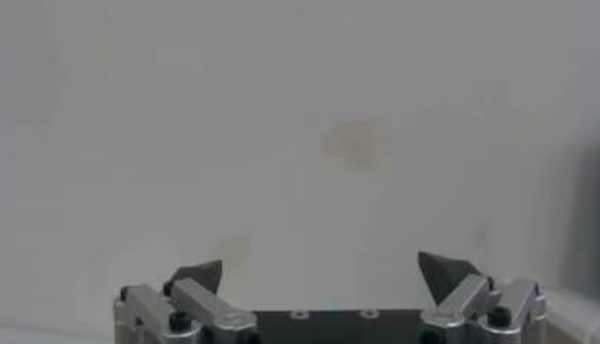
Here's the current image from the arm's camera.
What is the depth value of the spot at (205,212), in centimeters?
68.5 centimeters
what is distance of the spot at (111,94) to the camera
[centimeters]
68.0 centimeters
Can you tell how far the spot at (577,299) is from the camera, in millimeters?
660 millimeters
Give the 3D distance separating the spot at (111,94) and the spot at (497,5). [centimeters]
57.3 centimeters
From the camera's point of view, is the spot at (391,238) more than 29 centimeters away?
yes
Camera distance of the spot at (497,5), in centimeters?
69.8 centimeters
